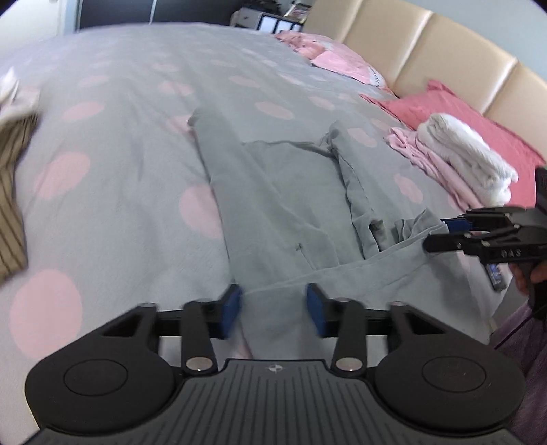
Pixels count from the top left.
the folded white towel at x=468, y=151 depth from viewpoint ... 15.1 inches.
the pink pillow at x=455, y=106 or the cream headboard at x=427, y=45 farther away ... The cream headboard.
the surface at x=324, y=240 depth estimate ... 8.6 inches.
the surface at x=462, y=246 distance from lens ... 7.7 inches.
range offset the surface at x=339, y=77 behind the surface at x=121, y=84 ... 19.3 inches.
farther of the surface at x=88, y=190 and the surface at x=229, y=137 ... The surface at x=229, y=137.
